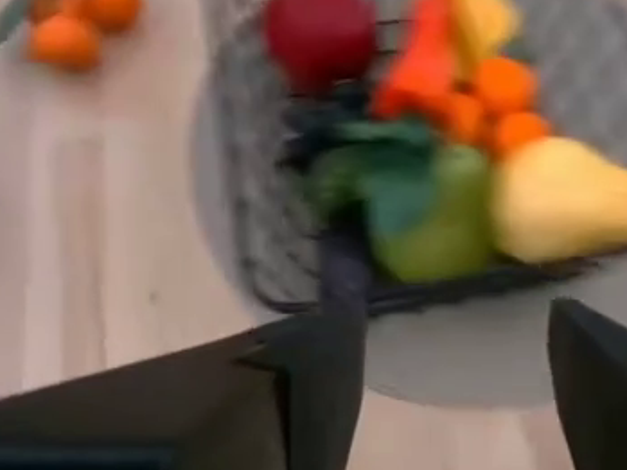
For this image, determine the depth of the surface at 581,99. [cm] It's roughly 42.4 cm from the lens.
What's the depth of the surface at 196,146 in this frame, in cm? Its depth is about 42.9 cm.
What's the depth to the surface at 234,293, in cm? The depth is 38.3 cm.
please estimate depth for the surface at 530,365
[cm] Looks like 34.7 cm.
